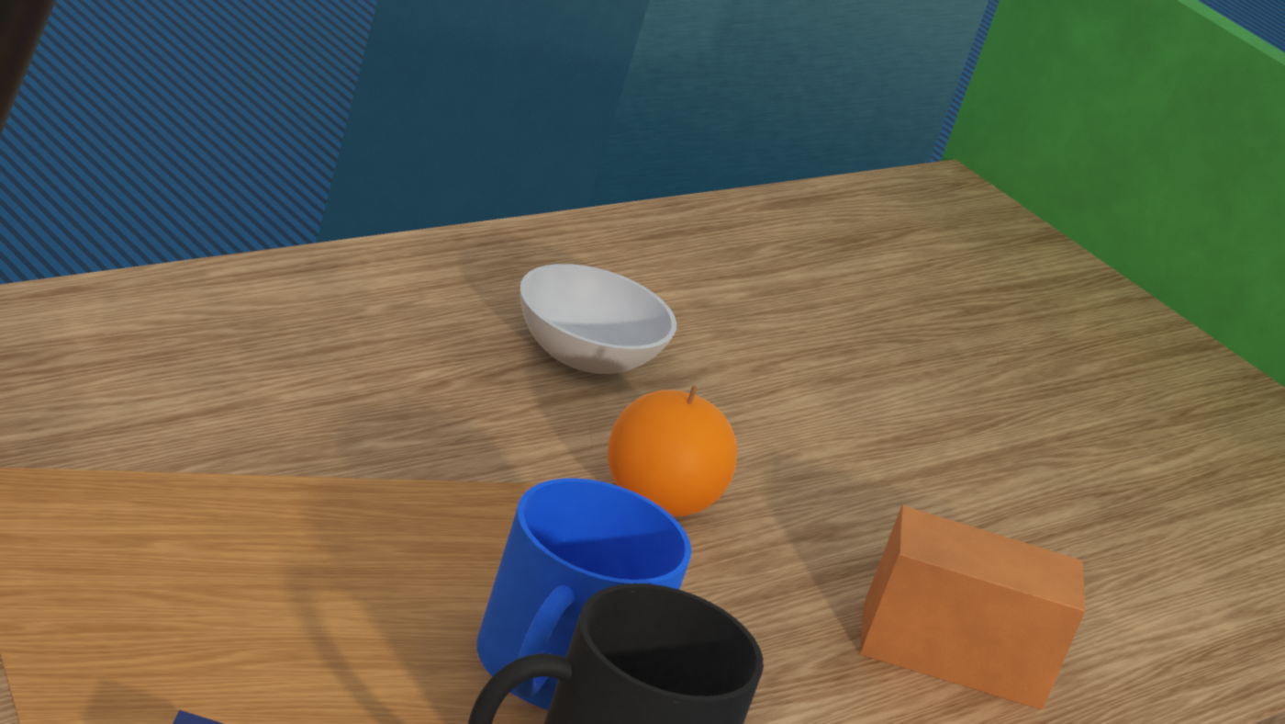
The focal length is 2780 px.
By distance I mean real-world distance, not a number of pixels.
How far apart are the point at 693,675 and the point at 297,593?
21.1cm

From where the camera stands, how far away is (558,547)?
1351 mm

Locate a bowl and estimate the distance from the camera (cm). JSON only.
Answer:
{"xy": [595, 318], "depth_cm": 163.4}

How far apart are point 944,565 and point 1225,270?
1.819 ft

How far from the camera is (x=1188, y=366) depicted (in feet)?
5.999

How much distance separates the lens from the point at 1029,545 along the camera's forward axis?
4.699ft

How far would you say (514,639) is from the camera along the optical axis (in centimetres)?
129.6

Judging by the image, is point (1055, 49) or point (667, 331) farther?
point (1055, 49)

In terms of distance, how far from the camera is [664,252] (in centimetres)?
175.7

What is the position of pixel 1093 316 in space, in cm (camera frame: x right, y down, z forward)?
(30.0, -3.0, 185.4)

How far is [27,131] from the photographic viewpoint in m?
3.719

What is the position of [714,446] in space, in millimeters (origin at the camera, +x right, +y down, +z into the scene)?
(38, 44, 1451)

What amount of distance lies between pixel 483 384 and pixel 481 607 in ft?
0.716

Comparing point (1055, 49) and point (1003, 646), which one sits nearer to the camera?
point (1003, 646)

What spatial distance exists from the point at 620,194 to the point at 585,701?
5.028ft

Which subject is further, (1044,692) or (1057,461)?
(1057,461)

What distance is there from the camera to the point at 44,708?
1200mm

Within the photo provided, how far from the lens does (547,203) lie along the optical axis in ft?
8.827
